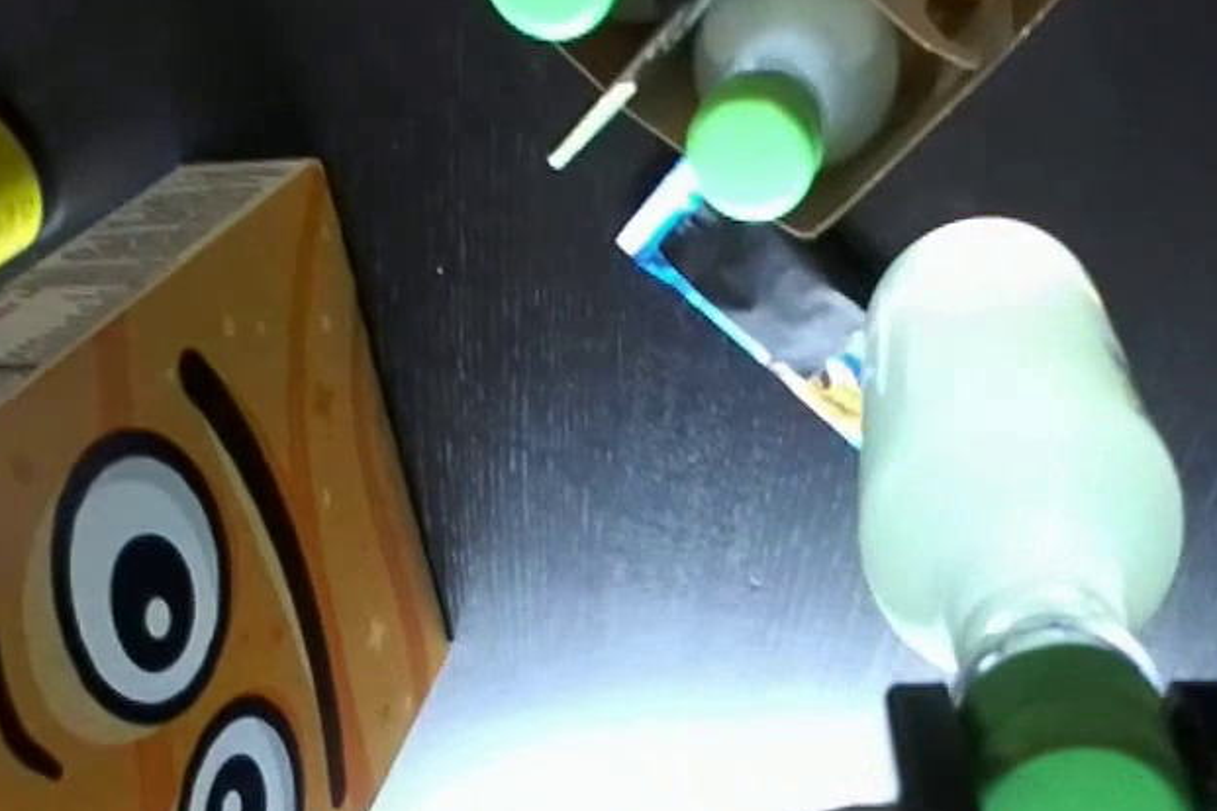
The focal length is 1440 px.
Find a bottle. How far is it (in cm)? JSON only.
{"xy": [1020, 482], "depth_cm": 18.6}
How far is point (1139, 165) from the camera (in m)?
0.43
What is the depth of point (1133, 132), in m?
0.43
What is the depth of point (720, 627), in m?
0.55
